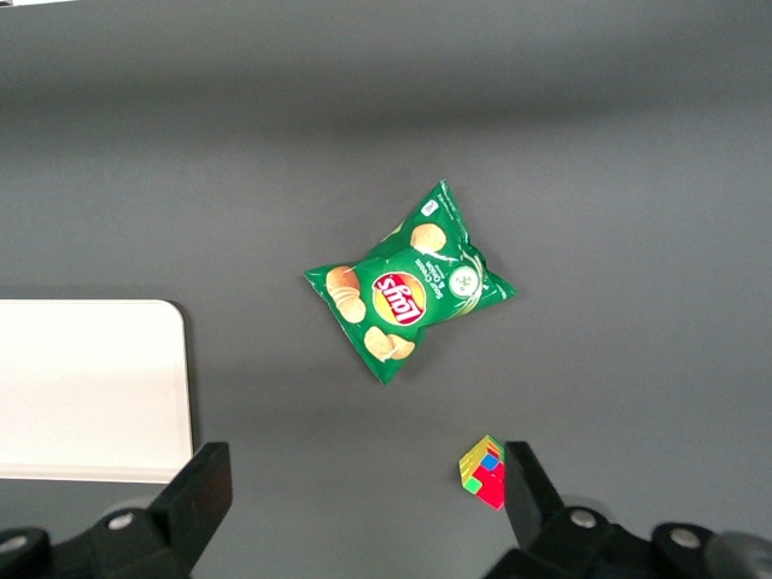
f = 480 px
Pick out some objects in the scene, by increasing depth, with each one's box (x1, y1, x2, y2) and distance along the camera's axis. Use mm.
1. green chip bag: [305, 181, 516, 384], 506 mm
2. colorful puzzle cube: [458, 435, 504, 509], 557 mm

